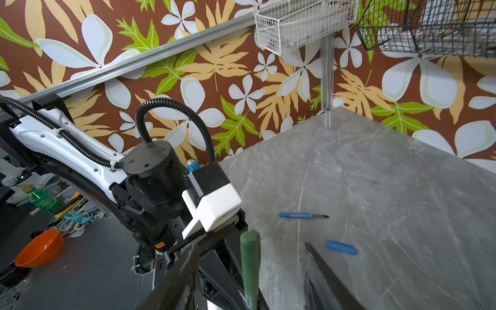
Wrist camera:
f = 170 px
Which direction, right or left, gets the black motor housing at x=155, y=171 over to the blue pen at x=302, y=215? Right
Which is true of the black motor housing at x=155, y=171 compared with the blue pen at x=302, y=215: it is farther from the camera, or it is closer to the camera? Closer
